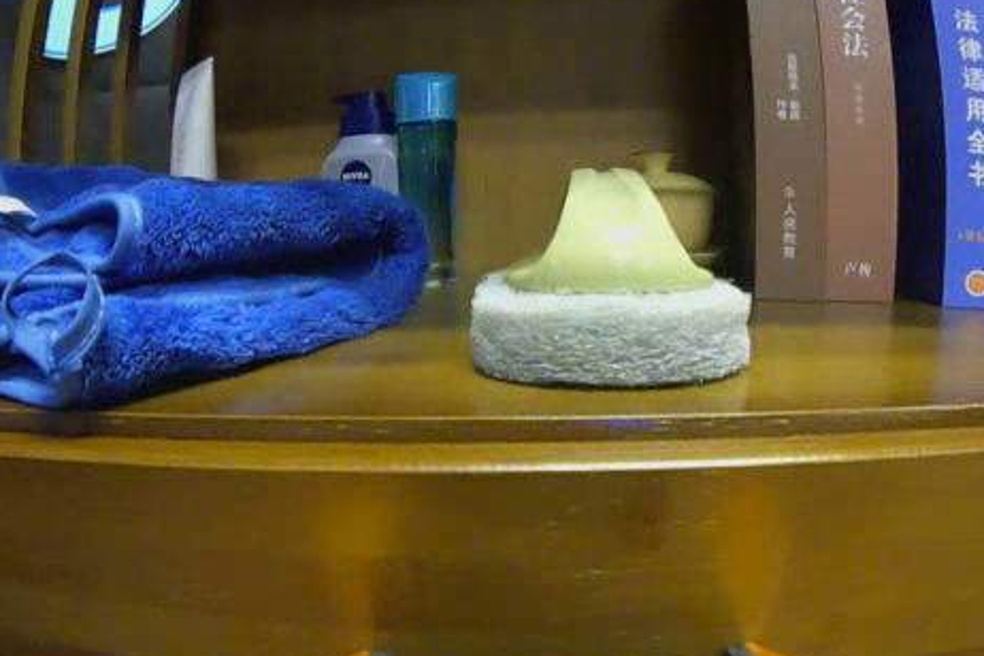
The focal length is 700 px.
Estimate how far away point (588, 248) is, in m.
0.169
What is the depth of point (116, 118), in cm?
33.9
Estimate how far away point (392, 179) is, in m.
0.407
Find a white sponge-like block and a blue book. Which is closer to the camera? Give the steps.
White sponge-like block: pixel (554, 337), depth ~ 16.2 cm
Blue book: pixel (953, 88), depth ~ 26.4 cm
Comparison: 16.2 < 26.4
Closer: white sponge-like block
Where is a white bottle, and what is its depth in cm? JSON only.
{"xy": [365, 156], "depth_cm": 40.3}
